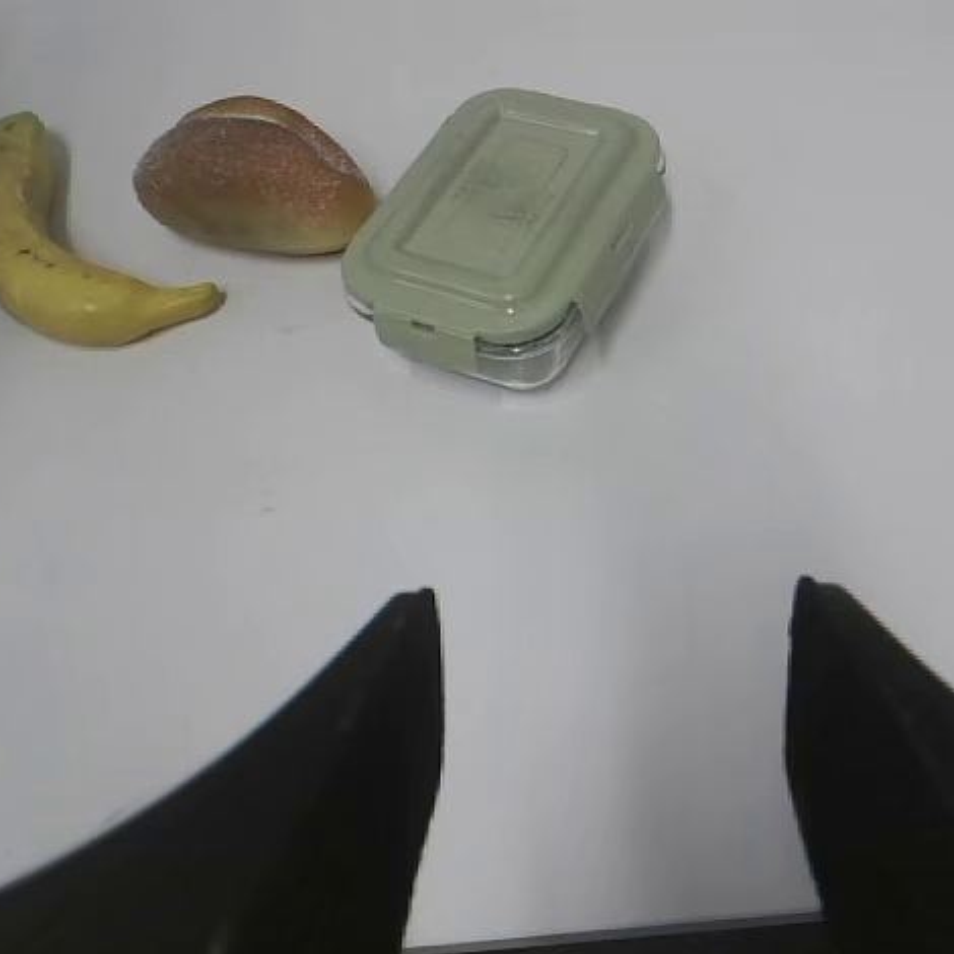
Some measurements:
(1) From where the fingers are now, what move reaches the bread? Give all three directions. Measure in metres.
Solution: Left 0.158 m / up 0.000 m / forward 0.364 m.
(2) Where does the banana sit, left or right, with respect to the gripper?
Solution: Left.
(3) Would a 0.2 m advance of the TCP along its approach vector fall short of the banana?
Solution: Yes.
